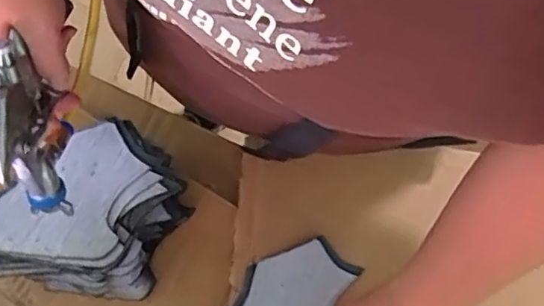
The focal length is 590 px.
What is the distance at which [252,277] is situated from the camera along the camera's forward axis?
1.826 ft

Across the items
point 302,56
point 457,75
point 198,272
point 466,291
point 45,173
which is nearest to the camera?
point 457,75

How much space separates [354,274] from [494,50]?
0.37m

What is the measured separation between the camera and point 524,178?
1.378ft

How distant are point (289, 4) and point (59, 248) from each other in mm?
297

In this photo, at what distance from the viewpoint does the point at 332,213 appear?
23.08 inches

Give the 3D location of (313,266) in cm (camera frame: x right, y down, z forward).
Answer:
(3.7, 10.4, 56.5)

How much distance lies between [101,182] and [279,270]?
0.612ft

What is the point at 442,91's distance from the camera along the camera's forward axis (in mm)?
251

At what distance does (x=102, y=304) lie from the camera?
0.55 metres

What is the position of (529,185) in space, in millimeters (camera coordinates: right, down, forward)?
(173, 21, 421)

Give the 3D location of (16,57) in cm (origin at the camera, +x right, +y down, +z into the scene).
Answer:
(-16.0, -6.0, 35.7)

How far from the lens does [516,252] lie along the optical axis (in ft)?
1.42

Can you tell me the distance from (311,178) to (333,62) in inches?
13.10

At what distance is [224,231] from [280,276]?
0.214 ft

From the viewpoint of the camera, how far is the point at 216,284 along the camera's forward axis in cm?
55.5

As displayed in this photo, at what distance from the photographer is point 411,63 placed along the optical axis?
0.25 meters

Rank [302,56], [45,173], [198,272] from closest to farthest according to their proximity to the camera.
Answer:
[302,56] → [45,173] → [198,272]

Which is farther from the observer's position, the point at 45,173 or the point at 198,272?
the point at 198,272

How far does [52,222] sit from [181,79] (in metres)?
0.16

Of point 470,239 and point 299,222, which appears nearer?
point 470,239

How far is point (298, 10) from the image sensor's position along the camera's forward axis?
0.839 ft

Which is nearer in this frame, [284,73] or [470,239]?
[284,73]
